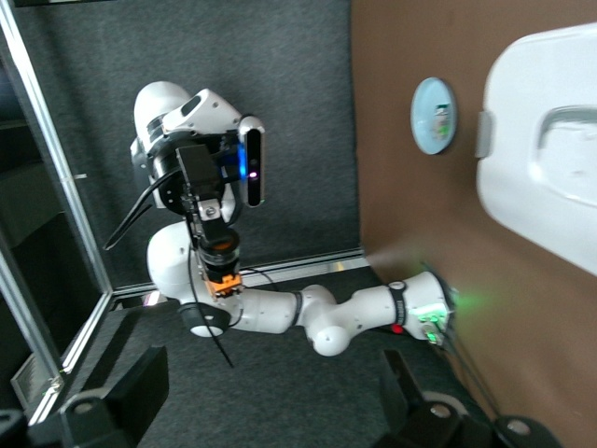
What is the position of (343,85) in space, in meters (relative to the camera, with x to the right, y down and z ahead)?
(0.180, -0.589, 1.511)

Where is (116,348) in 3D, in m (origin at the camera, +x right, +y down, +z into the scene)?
(-0.695, 0.462, 1.346)

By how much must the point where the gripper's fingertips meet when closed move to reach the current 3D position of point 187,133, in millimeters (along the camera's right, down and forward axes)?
(-119, -164, 246)

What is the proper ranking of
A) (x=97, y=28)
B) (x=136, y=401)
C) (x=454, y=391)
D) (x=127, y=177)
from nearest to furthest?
(x=136, y=401)
(x=454, y=391)
(x=97, y=28)
(x=127, y=177)

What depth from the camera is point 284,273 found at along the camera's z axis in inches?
66.37

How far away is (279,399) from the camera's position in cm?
105.3

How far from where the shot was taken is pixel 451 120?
822 mm

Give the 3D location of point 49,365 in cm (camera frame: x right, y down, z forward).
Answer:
(-74.8, 41.6, 106.5)

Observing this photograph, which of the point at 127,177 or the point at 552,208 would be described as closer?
the point at 552,208

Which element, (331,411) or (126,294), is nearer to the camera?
(331,411)

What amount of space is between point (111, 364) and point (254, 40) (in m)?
1.320

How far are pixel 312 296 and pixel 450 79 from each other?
0.655 m

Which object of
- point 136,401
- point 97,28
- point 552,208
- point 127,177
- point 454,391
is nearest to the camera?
point 136,401

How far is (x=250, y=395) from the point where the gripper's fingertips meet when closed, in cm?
103.0

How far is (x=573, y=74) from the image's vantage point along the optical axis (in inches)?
14.15

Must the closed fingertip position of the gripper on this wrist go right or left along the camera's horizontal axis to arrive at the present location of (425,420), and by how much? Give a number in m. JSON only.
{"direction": "right", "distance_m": 0.046}

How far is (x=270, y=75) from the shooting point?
57.62 inches

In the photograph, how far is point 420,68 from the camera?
3.112 ft

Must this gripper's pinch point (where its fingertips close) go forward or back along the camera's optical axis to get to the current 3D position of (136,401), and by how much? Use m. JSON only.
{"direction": "back", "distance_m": 0.044}

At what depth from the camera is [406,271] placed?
124.7 cm

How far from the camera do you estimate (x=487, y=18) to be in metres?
0.679

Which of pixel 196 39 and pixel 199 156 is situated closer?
pixel 199 156

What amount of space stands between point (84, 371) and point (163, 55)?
119.6cm

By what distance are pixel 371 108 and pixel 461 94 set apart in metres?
0.563

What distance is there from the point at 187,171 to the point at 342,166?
135.0 centimetres

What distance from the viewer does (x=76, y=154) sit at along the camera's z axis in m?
1.474

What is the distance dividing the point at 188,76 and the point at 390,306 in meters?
1.156
